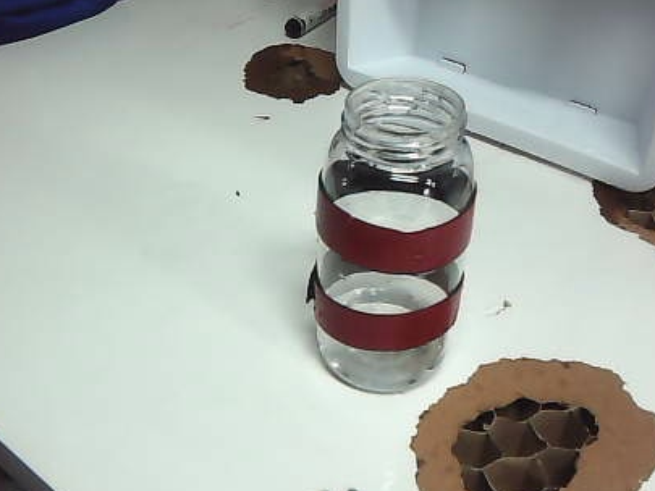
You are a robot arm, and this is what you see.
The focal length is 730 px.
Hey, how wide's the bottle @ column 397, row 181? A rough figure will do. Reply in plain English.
A grasp on the bottle @ column 397, row 181 requires a jaw opening of about 60 mm.
